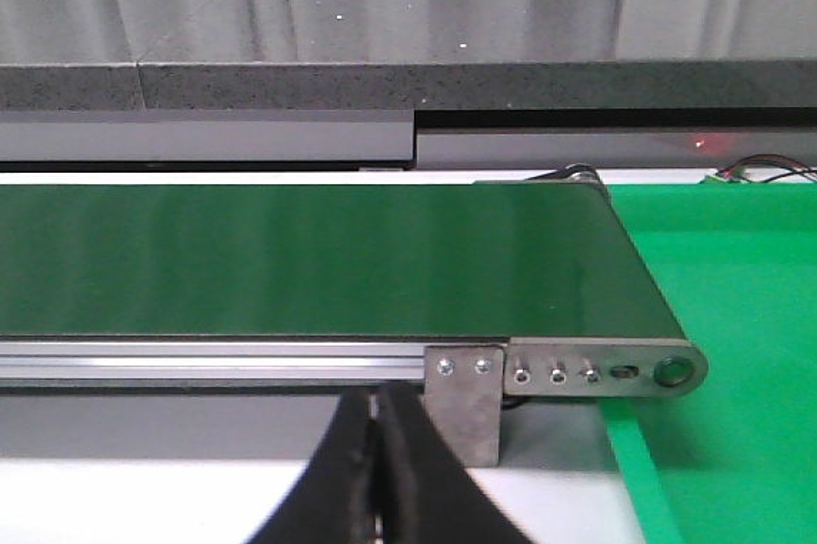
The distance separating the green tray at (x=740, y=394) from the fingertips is thirty centimetres.
